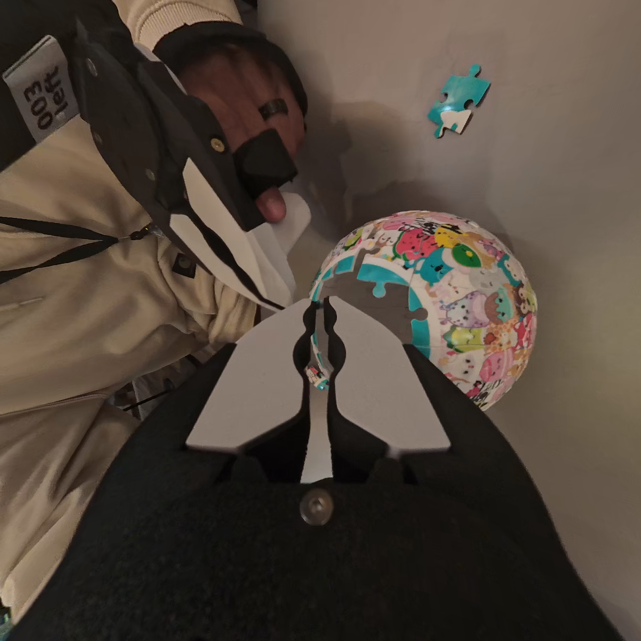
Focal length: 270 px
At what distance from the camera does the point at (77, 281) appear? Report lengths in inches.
About 12.3 in
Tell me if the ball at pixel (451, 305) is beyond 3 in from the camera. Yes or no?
Yes
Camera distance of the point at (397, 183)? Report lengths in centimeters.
About 22.0 cm
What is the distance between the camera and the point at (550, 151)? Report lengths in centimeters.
About 16.1 cm
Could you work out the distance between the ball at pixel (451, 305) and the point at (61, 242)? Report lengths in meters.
About 0.395 m
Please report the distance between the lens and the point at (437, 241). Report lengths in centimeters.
About 11.7 cm
